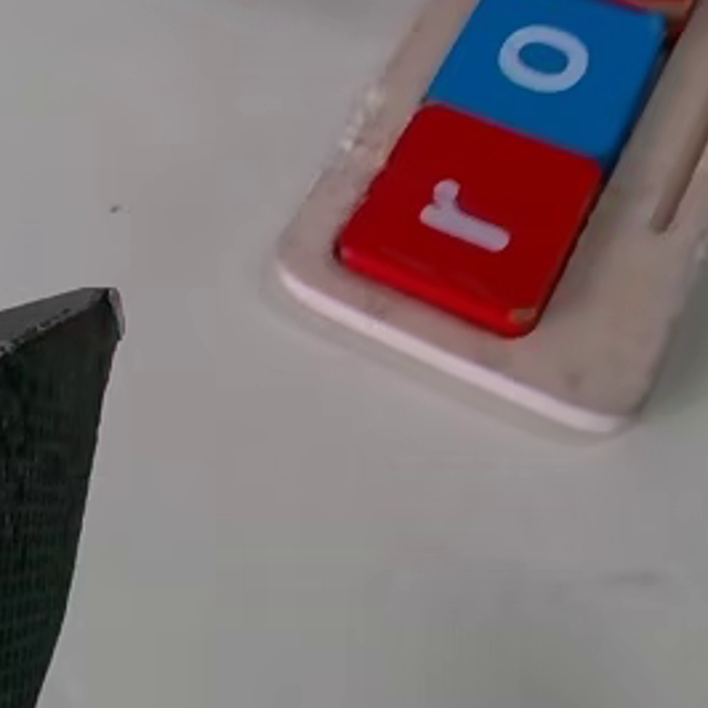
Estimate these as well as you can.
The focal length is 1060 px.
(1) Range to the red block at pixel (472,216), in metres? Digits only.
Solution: 0.159
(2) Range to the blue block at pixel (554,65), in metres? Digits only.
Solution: 0.172
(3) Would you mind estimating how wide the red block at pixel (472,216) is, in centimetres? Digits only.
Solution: 3.2
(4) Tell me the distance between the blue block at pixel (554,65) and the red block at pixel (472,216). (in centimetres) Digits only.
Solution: 3.2
